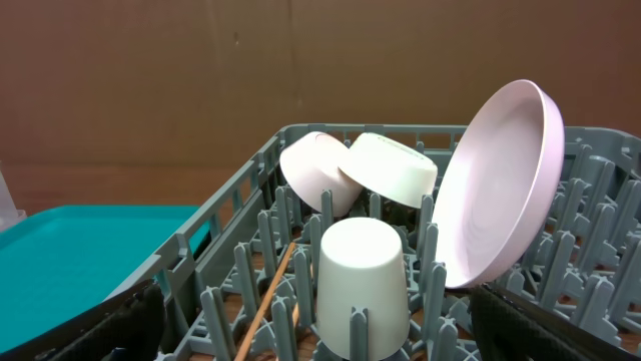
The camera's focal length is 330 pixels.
### I want to know how far the spot at 480,310 is from the camera.
0.090 metres

### Determine whether the spot at 366,176 or the spot at 510,15 is closer to the camera.
the spot at 366,176

### Give the depth of the spot at 143,142 relative to the camera.
0.682 metres

### What's the front-to-back distance from the spot at 413,222 to the spot at 397,96, relative to the camera?
0.164 metres

### distance from camera to the spot at 94,40?
0.603 metres

### Tell me how far it is between the spot at 510,15 and the spot at 143,142.
0.704 metres

